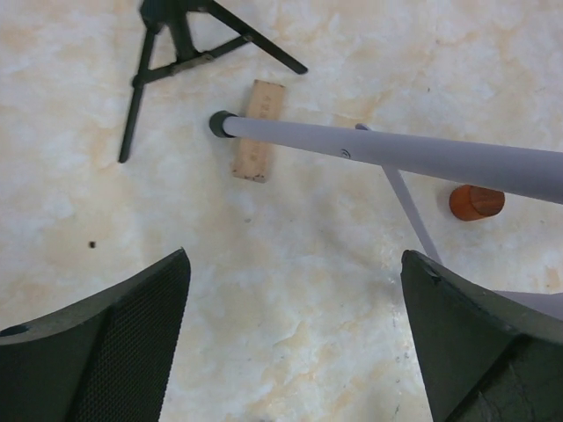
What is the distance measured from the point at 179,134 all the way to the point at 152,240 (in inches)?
3.25

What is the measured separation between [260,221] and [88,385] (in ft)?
0.699

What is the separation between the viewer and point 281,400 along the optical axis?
0.268m

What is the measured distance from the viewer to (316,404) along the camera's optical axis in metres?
0.269

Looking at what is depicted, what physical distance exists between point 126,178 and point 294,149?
127 mm

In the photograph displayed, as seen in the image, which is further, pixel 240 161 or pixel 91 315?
pixel 240 161

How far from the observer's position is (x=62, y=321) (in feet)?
0.270

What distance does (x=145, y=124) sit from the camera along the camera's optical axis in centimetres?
29.1

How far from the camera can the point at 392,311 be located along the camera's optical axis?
0.932 ft

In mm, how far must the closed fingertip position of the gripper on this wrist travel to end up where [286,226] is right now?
139

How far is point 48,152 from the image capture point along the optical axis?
283 millimetres

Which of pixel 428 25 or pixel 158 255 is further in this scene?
pixel 428 25

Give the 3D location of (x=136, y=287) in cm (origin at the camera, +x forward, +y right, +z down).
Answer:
(10.5, -3.9, 2.1)

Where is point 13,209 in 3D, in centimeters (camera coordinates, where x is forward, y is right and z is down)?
(27.5, -19.0, -0.1)

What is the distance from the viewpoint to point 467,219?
29.3 centimetres

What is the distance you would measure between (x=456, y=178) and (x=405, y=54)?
244 mm

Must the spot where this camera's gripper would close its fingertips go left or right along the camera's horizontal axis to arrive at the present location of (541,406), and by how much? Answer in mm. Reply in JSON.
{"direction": "right", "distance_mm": 40}

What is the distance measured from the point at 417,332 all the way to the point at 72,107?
28.6cm

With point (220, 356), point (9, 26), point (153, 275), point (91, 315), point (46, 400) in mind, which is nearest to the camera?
point (46, 400)

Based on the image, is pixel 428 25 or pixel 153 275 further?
pixel 428 25

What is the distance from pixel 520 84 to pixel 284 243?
9.87 inches

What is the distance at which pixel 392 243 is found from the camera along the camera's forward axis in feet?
0.959

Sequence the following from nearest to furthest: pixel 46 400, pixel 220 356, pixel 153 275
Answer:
pixel 46 400, pixel 153 275, pixel 220 356

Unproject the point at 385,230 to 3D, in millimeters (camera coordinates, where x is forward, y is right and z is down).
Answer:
(293, 81, 15)

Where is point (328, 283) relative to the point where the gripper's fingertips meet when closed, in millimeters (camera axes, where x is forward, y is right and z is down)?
(134, 30, 35)

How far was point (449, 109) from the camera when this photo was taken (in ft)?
1.031

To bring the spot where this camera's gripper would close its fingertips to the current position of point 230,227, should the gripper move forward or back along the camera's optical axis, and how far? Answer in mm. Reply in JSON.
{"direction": "forward", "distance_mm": 135}
